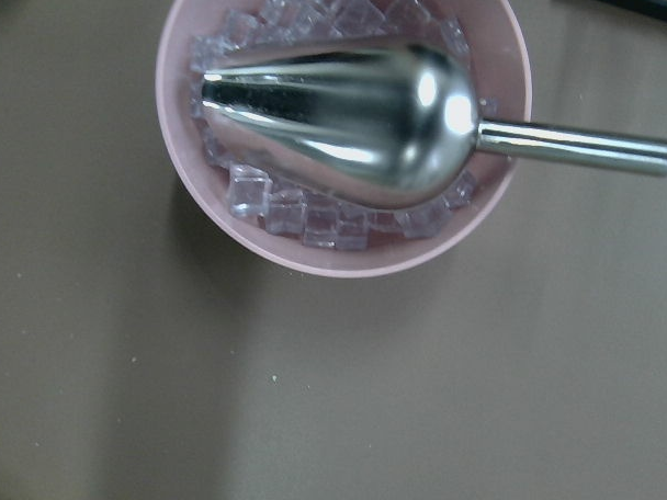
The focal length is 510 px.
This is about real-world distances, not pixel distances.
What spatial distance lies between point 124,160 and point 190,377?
15.8 cm

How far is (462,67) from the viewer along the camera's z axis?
0.867 feet

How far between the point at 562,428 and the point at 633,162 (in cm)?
21.1

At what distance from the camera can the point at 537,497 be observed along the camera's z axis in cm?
36.5

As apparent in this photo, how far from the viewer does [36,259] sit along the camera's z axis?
13.75 inches

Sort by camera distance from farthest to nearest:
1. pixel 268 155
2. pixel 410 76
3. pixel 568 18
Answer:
pixel 568 18 > pixel 268 155 > pixel 410 76

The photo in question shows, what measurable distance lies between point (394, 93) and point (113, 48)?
21.9 cm

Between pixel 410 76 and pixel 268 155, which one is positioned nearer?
pixel 410 76

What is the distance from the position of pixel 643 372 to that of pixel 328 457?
23.9 centimetres

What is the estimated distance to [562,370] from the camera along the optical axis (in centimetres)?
36.8

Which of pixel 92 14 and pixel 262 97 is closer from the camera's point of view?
pixel 262 97

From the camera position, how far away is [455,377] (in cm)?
36.4

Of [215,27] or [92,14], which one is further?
[92,14]

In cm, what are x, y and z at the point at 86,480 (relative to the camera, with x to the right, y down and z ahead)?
(-17.0, 15.9, 34.8)

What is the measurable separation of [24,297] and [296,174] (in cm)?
21.4

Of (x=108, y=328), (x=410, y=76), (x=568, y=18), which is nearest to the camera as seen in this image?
(x=410, y=76)

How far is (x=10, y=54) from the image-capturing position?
0.35 metres

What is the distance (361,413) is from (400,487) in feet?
0.20

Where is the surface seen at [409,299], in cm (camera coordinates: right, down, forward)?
(5.5, 3.6, 36.3)

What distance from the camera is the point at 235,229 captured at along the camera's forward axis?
0.893ft

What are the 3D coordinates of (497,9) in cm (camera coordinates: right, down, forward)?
(9.2, -13.6, 28.5)

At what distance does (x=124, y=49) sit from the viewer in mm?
355

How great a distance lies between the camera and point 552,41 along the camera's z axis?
1.225 ft
